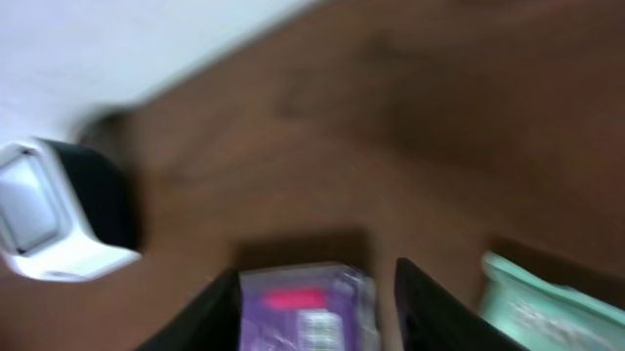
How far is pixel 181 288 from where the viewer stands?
0.287 m

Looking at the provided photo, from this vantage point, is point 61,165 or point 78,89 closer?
point 61,165

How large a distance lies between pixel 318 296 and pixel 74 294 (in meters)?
0.295

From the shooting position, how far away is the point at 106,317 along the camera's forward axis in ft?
1.020

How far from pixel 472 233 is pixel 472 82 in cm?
11.1

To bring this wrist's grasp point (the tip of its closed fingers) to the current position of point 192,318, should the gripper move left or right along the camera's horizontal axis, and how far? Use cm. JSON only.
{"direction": "left", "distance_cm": 2.4}

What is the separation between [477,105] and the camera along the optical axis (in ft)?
0.755

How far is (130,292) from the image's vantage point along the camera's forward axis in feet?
1.007

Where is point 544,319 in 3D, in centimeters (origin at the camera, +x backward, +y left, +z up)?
(-18.7, -14.0, -8.7)

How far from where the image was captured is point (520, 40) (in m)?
0.229

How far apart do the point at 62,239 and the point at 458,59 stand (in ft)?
1.154

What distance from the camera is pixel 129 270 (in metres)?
0.313

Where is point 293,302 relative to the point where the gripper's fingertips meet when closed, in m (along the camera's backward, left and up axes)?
(-0.099, 0.010, -0.044)

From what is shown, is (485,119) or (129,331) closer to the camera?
(485,119)

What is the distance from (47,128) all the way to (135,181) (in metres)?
0.113

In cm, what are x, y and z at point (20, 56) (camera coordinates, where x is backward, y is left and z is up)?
(-25.0, 23.1, 9.4)

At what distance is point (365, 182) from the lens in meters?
0.248

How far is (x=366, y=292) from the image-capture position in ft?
0.754

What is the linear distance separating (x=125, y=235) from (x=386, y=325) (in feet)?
0.826

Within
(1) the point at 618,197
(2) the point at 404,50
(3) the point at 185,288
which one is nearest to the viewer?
(1) the point at 618,197

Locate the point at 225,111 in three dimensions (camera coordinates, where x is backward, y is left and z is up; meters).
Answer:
(-0.309, 0.082, 0.061)

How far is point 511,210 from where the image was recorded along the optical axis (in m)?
0.210

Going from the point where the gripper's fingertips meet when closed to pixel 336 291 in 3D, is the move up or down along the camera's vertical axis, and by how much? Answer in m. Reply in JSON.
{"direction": "down", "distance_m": 0.036}

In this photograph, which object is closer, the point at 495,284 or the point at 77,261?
the point at 495,284

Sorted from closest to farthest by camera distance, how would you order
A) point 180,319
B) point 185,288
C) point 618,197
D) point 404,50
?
point 180,319, point 618,197, point 404,50, point 185,288

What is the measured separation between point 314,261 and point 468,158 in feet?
0.452

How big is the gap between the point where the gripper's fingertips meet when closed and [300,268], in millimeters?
163
